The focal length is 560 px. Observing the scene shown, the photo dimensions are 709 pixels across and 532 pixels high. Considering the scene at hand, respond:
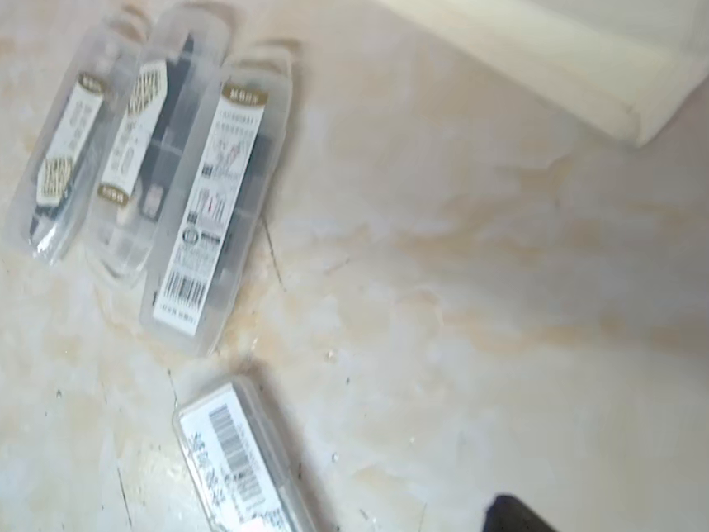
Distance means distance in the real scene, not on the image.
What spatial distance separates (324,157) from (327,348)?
8.1 centimetres

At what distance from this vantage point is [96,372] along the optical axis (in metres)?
0.277

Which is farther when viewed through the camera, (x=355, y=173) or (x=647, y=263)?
(x=355, y=173)

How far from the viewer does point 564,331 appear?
0.768 ft

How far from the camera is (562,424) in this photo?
0.232 m

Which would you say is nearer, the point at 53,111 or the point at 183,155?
the point at 183,155

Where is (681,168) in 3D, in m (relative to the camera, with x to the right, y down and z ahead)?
(0.110, -0.034, 0.231)

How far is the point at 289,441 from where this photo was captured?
25.3 cm

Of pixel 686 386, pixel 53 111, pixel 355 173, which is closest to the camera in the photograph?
pixel 686 386

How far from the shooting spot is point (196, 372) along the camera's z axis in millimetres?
265

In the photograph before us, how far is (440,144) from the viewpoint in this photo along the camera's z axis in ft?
0.818

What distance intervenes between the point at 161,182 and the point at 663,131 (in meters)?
0.203

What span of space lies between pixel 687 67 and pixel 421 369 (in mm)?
141

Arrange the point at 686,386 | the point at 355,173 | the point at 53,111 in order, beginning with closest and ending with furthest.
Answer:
the point at 686,386, the point at 355,173, the point at 53,111

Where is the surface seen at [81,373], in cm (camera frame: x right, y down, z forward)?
(-14.8, 5.5, 27.9)

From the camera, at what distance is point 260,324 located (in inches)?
10.23

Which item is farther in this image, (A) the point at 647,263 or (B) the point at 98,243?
(B) the point at 98,243

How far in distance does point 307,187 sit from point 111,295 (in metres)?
0.119

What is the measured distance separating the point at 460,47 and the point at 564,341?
117 mm

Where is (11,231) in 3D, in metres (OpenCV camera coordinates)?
(-0.208, -0.019, 0.299)

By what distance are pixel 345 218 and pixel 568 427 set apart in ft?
0.361

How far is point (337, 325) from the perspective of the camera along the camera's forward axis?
253 millimetres

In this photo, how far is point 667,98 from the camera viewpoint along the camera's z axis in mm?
234
